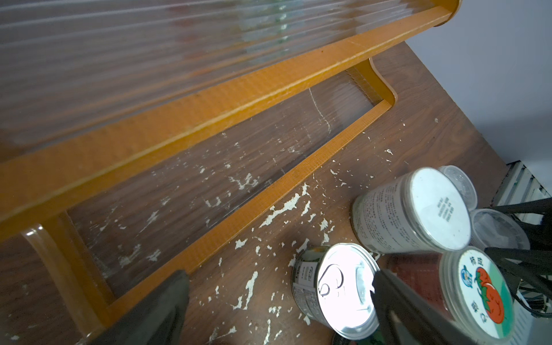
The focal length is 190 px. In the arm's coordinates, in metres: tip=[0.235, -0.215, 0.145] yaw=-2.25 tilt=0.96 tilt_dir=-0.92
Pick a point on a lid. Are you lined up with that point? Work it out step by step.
Lid: pixel (453, 171)
Where the gripper would land if lowered straight down: (239, 275)
Error right in the image ≈ 0.307 m
Error up in the image ≈ 0.131 m
Image right, in the arm's axes = (cos(yaw), sin(yaw)) = (cos(-2.25), sin(-2.25)) = (-0.628, -0.778)
Image up, in the arm's axes = (-sin(yaw), cos(yaw)) = (0.778, -0.628)
Move = error right · image right + error up · image up = 0.307 · (-0.628, -0.778) + 0.131 · (0.778, -0.628) = (-0.091, -0.321) m
Target = tip + move = (0.235, -0.215) + (-0.091, -0.321) = (0.144, -0.536) m
Length of the move = √((-0.091)² + (-0.321)²) = 0.334 m
Lined up (within 0.02 m)? 0.334 ≥ 0.02, so no
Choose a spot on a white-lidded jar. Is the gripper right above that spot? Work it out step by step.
White-lidded jar: pixel (411, 216)
Where the gripper would land if lowered straight down: (239, 275)
Error right in the image ≈ 0.157 m
Error up in the image ≈ 0.049 m
Image right, in the arm's axes = (cos(yaw), sin(yaw)) = (cos(-2.25), sin(-2.25)) = (-0.628, -0.778)
Image up, in the arm's axes = (-sin(yaw), cos(yaw)) = (0.778, -0.628)
Move = error right · image right + error up · image up = 0.157 · (-0.628, -0.778) + 0.049 · (0.778, -0.628) = (-0.060, -0.153) m
Target = tip + move = (0.235, -0.215) + (-0.060, -0.153) = (0.175, -0.368) m
Length of the move = √((-0.060)² + (-0.153)²) = 0.164 m
Lined up (within 0.02 m)? 0.164 ≥ 0.02, so no
